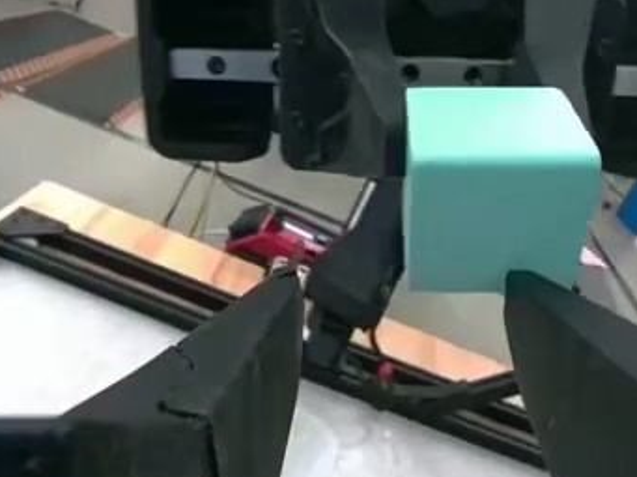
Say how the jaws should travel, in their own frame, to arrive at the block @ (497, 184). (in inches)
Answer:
Right 0.5 inches; up 1.0 inches; back 0.4 inches
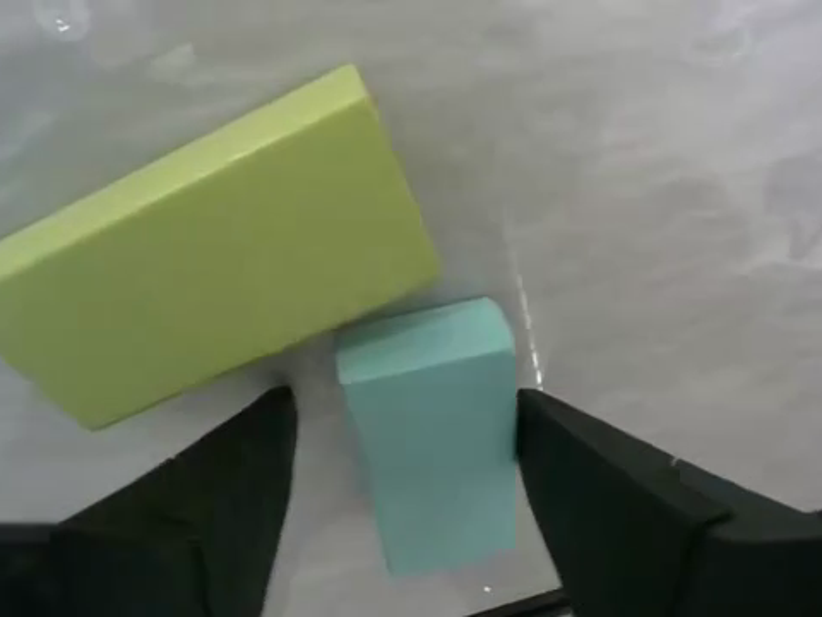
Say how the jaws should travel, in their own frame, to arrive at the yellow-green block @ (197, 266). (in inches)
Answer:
Left 1.2 inches; up 1.4 inches; back 1.0 inches
